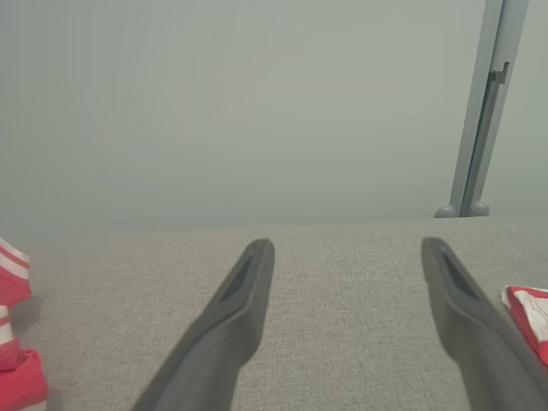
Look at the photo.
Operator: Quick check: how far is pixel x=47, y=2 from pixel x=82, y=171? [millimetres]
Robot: I get 238 millimetres.
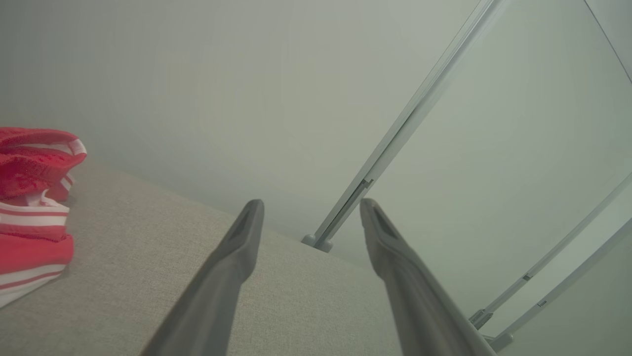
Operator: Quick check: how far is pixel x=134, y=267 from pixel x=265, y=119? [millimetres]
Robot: I get 473 millimetres.
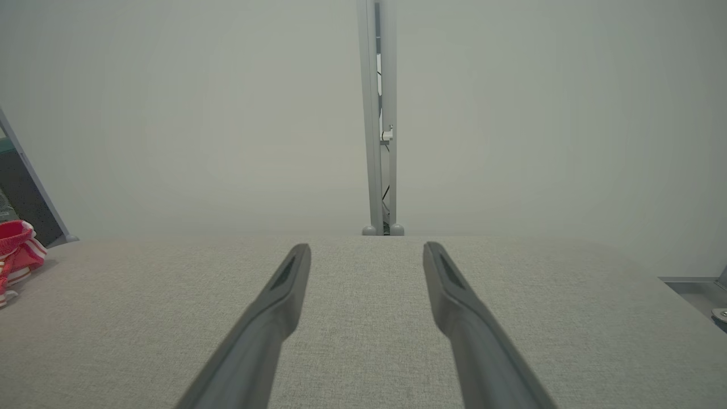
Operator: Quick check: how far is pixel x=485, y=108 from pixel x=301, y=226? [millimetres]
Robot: I get 553 millimetres.
